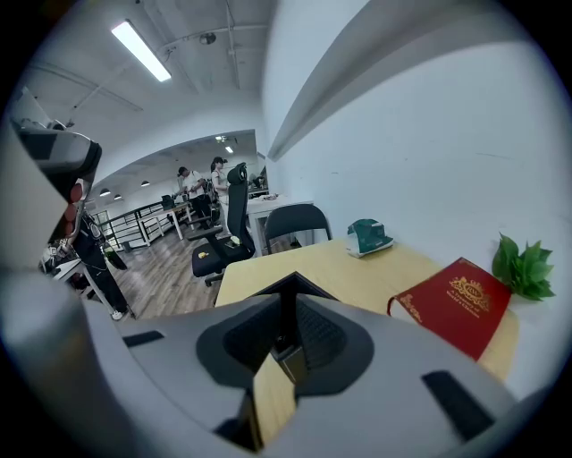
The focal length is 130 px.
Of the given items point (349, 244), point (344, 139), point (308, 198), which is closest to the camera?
point (349, 244)

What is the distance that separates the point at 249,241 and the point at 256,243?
69 mm

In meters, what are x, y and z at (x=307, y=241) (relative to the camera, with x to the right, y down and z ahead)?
(0.212, 0.158, 1.536)

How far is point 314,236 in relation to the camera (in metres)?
1.338

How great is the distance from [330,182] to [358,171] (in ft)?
0.935

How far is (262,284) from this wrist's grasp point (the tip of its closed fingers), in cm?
27.0

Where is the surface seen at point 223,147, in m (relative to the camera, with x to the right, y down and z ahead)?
(-2.243, -2.816, 4.015)

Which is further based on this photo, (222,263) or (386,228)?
(222,263)

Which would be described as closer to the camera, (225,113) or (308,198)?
(308,198)

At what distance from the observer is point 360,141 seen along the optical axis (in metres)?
0.505

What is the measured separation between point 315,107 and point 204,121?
9.355 ft

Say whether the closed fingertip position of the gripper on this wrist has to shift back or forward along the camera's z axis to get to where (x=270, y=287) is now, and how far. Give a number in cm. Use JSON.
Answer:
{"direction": "forward", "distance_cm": 6.9}

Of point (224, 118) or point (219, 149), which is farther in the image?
point (219, 149)

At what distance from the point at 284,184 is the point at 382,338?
2305mm

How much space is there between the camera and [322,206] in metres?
1.048

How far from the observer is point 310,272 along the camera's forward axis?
0.372 metres

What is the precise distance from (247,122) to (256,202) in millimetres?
2269

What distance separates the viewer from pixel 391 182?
1.356ft

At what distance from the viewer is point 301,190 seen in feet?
4.777

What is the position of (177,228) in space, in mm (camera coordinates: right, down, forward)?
(-2755, 7, 2798)

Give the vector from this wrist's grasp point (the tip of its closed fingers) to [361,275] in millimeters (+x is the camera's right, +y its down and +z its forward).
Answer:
(200, 73, 215)

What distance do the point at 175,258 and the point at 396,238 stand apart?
2932 millimetres

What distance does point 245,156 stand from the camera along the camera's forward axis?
433.2 cm

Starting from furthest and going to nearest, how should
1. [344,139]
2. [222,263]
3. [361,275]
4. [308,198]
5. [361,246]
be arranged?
[308,198]
[222,263]
[344,139]
[361,246]
[361,275]

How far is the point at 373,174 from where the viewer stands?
493 millimetres

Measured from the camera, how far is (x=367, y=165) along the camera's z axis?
50.8 cm

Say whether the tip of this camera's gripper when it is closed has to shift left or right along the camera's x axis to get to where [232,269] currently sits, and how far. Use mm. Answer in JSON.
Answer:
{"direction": "left", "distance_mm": 182}
